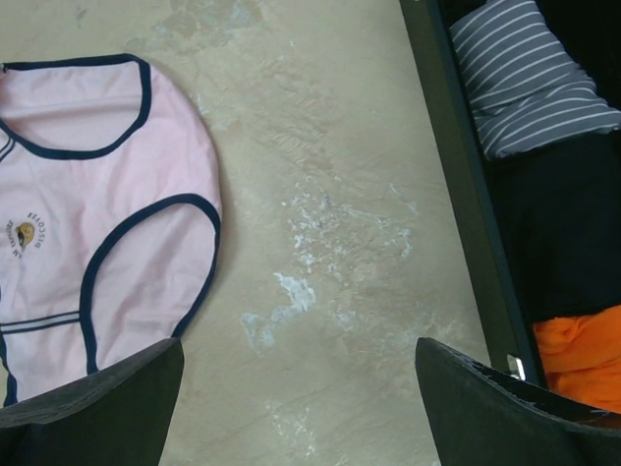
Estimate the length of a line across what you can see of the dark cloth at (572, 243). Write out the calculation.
Real span ≈ 8.5 cm
Opposite edges: (546, 146), (591, 313)
Apparent span = sqrt((591 - 546)^2 + (313 - 146)^2) = 173 px
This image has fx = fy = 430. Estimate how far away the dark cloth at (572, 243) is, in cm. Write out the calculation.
Distance from the camera = focal length * real span / apparent span = 430 * 8.5 / 173 = 21.1 cm
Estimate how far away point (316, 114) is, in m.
0.304
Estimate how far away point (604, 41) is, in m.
0.231
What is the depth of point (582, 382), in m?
0.209
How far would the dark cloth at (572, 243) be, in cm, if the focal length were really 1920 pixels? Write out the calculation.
Distance from the camera = focal length * real span / apparent span = 1920 * 8.5 / 173 = 94.3 cm
